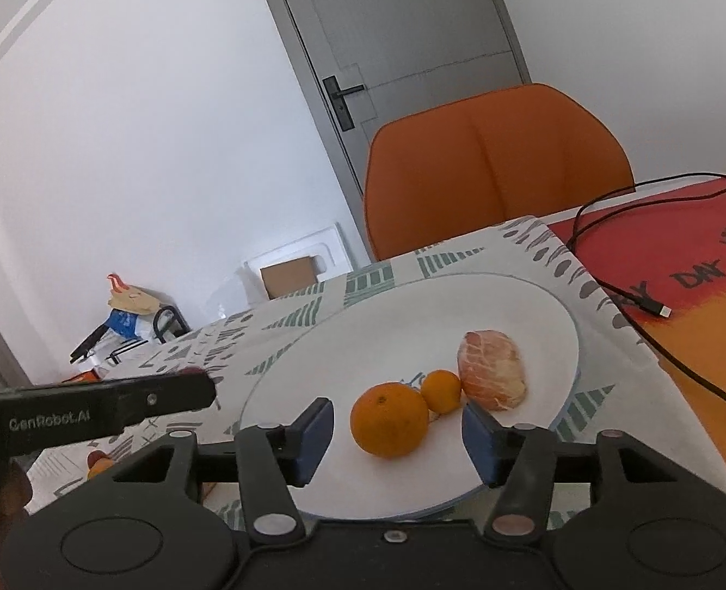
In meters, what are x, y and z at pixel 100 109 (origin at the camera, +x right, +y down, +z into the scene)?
(-1.283, -0.902, 1.515)

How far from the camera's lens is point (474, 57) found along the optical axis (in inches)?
54.34

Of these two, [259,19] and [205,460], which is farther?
[259,19]

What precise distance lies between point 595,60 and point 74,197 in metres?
2.317

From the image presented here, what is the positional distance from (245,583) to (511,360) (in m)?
0.210

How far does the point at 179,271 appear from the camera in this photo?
72.46 inches

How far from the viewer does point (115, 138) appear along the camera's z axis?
1578mm

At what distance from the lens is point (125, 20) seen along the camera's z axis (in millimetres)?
1333

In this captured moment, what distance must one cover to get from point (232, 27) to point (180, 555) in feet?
6.040

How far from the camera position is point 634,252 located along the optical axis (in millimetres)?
306

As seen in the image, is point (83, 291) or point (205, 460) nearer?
point (205, 460)

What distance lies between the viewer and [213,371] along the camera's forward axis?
402mm

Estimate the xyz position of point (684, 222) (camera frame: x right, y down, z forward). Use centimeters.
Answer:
(32.3, -7.8, 31.3)

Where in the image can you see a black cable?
(650, 306)

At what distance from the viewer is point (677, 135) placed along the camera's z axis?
659 mm

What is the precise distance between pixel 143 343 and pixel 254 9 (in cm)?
158.4

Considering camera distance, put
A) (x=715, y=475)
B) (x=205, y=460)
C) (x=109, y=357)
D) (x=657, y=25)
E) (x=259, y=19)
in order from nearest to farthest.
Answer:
(x=205, y=460), (x=715, y=475), (x=657, y=25), (x=259, y=19), (x=109, y=357)

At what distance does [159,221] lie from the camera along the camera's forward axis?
5.713ft
